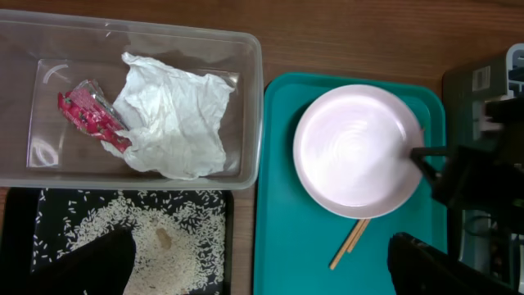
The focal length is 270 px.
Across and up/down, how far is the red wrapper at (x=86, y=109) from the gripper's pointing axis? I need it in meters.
left by 0.230 meters / down by 0.033 meters
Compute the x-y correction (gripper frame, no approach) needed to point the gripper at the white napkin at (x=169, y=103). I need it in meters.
left by 0.132 meters / down by 0.036 meters
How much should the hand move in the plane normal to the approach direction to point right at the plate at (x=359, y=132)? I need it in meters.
right by 0.148 meters / down by 0.087 meters
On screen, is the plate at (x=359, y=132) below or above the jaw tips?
above
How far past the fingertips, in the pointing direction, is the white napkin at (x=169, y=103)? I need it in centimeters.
approx. 29.2 centimeters
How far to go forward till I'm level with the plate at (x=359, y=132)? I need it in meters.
approx. 0.310 meters
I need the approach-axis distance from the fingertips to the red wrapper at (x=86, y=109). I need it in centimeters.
approx. 25.9 centimeters
